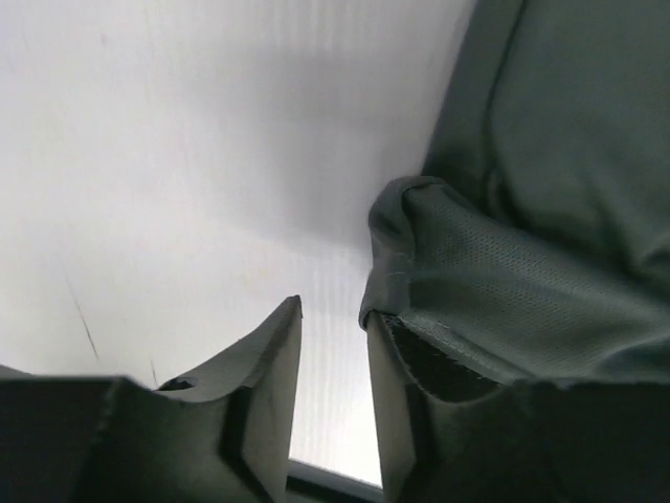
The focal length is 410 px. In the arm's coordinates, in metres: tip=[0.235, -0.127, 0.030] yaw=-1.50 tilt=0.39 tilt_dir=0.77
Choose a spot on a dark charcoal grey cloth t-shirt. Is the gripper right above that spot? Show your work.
Dark charcoal grey cloth t-shirt: at (521, 257)
Where the gripper would land: (345, 275)
Offset right in the picture ≈ 0.060 m
Offset up in the picture ≈ 0.025 m
Picture right, in the arm's axes = (cos(yaw), sin(yaw)) = (cos(-1.50), sin(-1.50)) = (0.071, -0.997)
Picture up, in the arm's axes = (-sin(yaw), cos(yaw)) = (0.997, 0.071)
Move = offset right × picture right + offset up × picture up = 0.060 × (0.071, -0.997) + 0.025 × (0.997, 0.071) = (0.029, -0.058) m
Goal = tip + move = (0.235, -0.127) + (0.029, -0.058) = (0.264, -0.185) m
Distance to move = √(0.029² + (-0.058)²) = 0.065 m
Lined up (within 0.02 m)? 0.065 ≥ 0.02, so no
